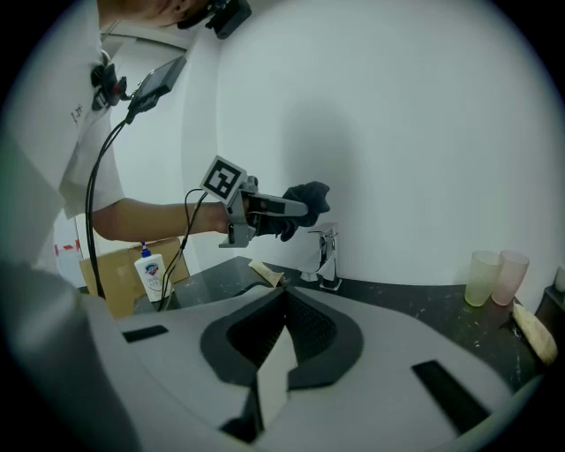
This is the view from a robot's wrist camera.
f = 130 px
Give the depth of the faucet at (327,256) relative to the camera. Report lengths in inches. 11.7
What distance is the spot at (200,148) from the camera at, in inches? 22.4
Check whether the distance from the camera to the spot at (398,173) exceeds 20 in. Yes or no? No
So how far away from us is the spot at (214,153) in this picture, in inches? 24.8
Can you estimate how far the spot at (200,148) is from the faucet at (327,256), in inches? 29.7
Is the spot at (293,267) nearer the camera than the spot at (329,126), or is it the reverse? spot at (329,126)
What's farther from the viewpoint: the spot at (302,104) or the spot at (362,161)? spot at (302,104)
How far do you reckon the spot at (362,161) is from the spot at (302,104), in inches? 10.7
